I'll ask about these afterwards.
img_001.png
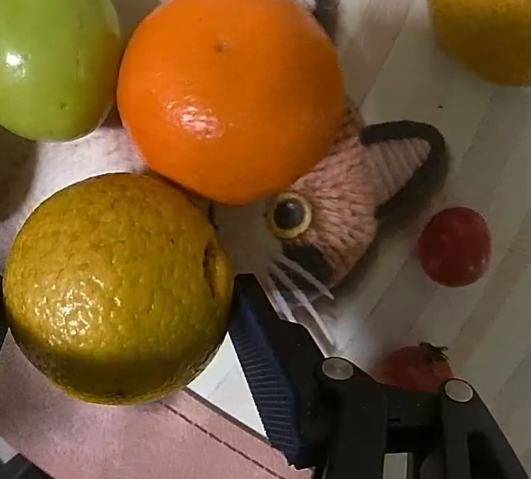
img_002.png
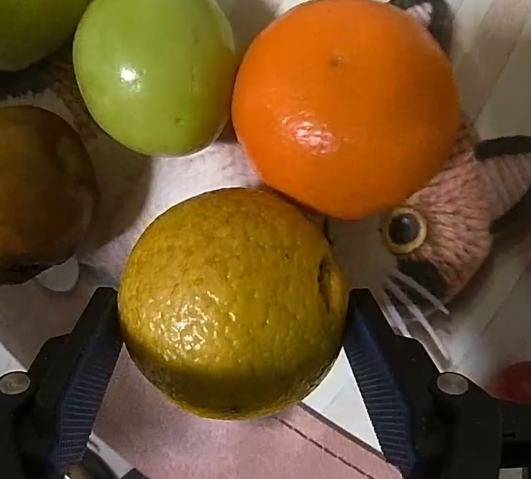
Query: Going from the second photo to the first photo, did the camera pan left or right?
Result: Right.
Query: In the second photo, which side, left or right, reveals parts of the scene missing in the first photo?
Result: Left.
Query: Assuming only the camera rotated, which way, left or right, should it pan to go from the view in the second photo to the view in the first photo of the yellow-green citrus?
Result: Right.
